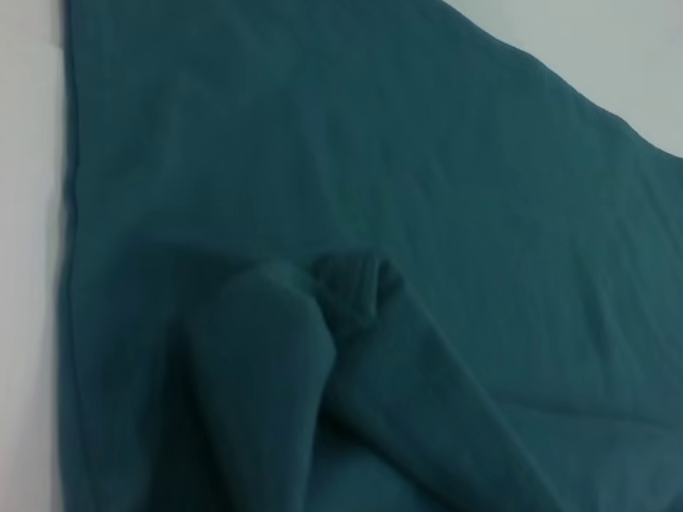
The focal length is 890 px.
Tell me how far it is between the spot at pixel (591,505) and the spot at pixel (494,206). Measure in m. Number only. 0.148
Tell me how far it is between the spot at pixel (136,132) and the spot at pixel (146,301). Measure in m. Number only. 0.066
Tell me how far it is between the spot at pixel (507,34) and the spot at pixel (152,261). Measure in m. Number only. 0.376
